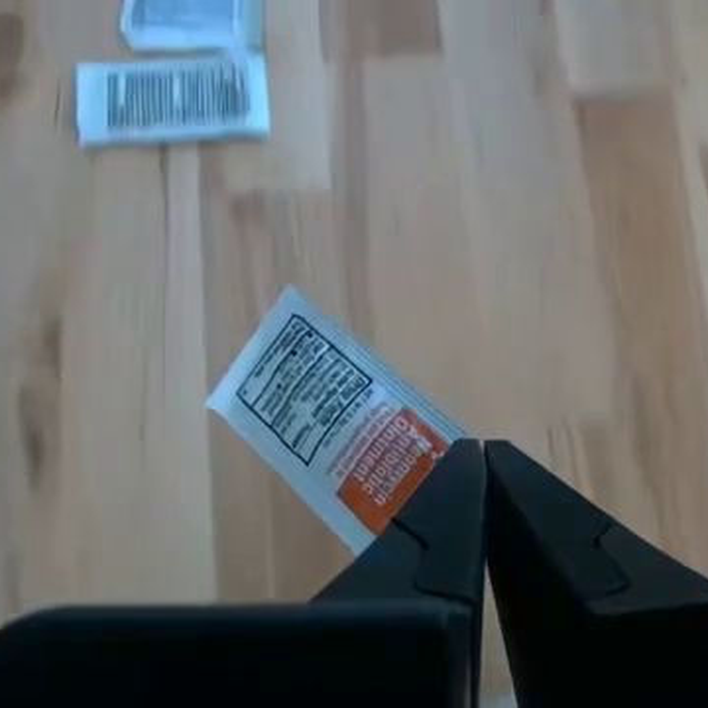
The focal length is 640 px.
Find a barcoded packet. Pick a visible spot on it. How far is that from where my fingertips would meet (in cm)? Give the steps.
Where the fingertips would meet: at (490, 461), depth ~ 10.9 cm
Barcoded packet: at (177, 99), depth ~ 22.0 cm
Ahead = object depth - fingertip depth = 22.0 - 10.9 = 11.1 cm
Right of the fingertips ~ -9.8 cm
Down from the fingertips ~ -10.7 cm
Total distance = sqrt(ahead**2 + right**2 + down**2) = sqrt(11.1**2 + (-9.8)**2 + (-10.7)**2) = 18.3 cm
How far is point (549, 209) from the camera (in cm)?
22.3
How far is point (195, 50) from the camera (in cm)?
22.4
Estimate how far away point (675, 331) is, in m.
0.218
